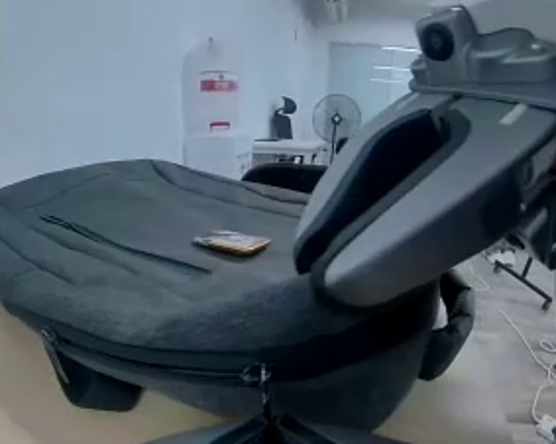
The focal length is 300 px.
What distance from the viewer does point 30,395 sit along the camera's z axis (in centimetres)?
12.5

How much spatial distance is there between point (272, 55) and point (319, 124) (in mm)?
1817

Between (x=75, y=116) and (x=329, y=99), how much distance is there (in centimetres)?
387.4

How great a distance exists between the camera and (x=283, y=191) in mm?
419

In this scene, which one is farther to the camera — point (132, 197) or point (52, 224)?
point (132, 197)

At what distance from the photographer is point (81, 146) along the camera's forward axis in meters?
0.878

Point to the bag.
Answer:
(142,272)

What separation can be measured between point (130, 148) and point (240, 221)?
992 mm

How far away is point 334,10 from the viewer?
3642 mm

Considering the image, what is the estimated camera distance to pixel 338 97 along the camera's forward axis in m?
4.157

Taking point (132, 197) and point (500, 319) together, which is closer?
point (132, 197)

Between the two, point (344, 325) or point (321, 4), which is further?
point (321, 4)

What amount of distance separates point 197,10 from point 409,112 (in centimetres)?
170.8

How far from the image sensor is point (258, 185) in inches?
16.70

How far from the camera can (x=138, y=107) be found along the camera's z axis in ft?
3.686

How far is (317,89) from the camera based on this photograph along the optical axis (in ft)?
14.233

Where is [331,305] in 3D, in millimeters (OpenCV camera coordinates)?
(19, 30, 103)

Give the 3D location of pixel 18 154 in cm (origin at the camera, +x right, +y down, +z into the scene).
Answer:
(-70.3, -21.6, 66.4)
